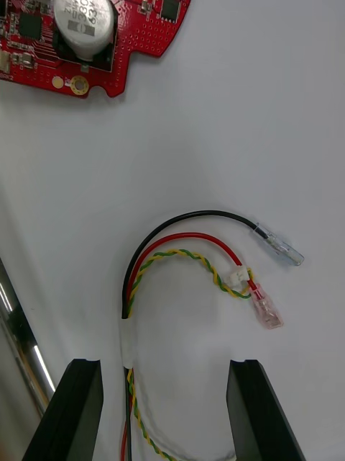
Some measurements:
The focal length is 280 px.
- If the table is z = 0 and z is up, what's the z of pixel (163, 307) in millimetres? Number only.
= 0
